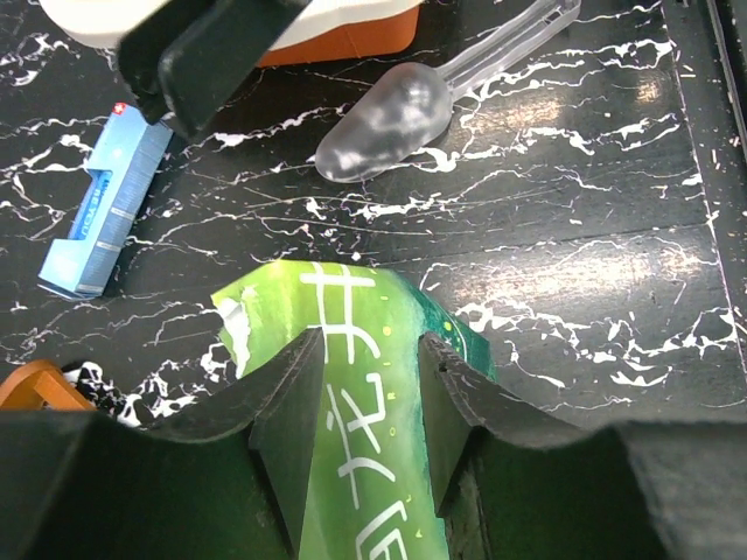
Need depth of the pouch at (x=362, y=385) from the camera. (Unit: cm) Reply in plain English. From the viewpoint of this photo, the pouch at (x=362, y=385) is 17.2 cm away.
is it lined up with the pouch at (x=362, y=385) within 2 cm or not No
